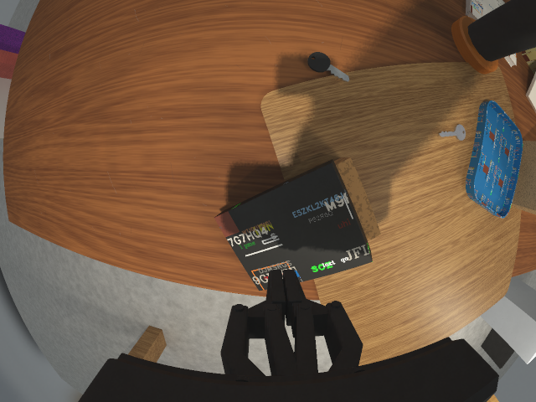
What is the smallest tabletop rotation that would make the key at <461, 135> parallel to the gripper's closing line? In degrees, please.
Around 3 degrees
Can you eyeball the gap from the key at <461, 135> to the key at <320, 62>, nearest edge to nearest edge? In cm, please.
Around 12.2cm
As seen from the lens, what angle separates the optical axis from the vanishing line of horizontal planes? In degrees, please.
Around 78 degrees
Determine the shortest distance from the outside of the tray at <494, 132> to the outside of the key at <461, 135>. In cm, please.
Around 2.4cm
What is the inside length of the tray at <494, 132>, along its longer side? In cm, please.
Around 14.0cm
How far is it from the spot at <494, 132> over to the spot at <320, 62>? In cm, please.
Around 27.2cm
